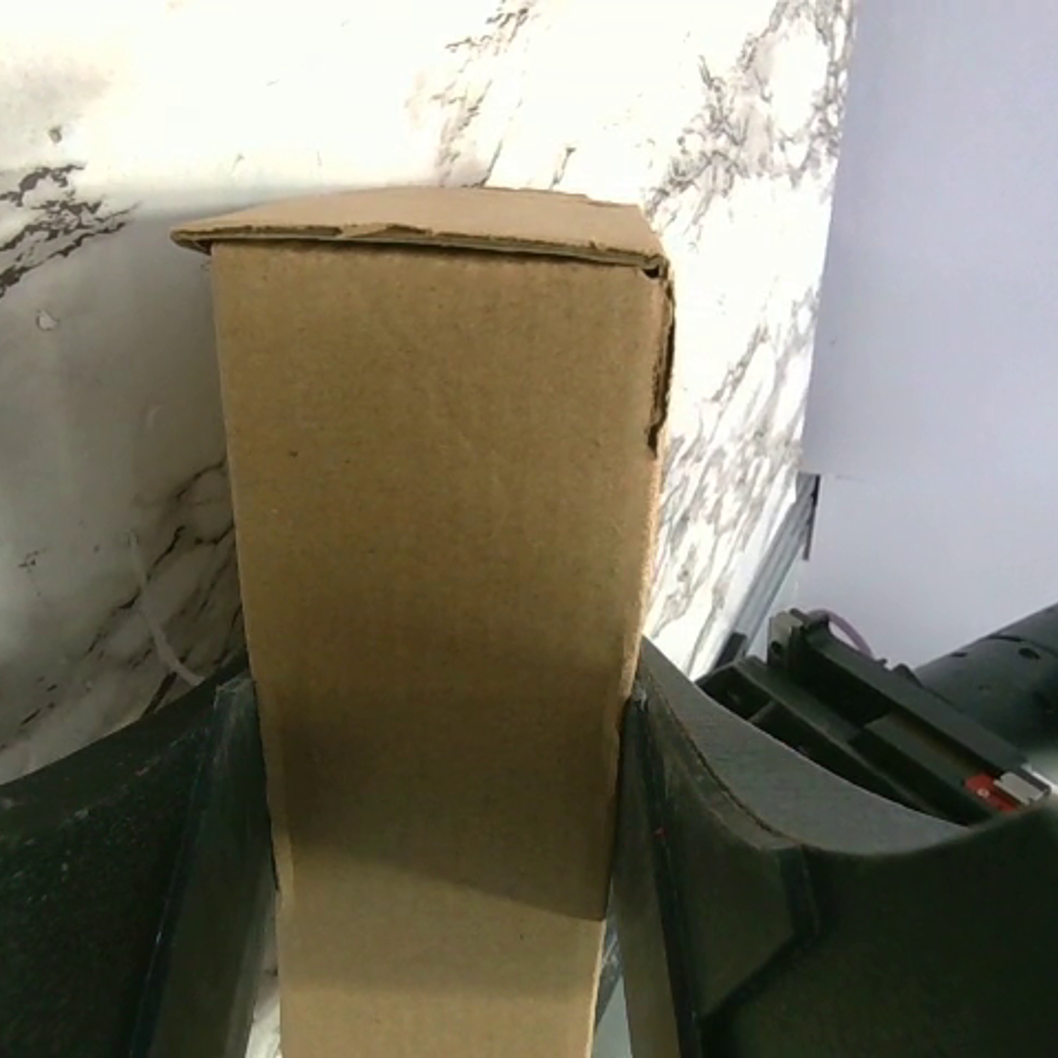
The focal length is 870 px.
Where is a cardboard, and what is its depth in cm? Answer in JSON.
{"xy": [446, 358], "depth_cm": 9.6}
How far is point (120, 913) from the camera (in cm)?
7.4
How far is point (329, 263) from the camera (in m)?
0.094
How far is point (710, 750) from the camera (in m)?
0.091
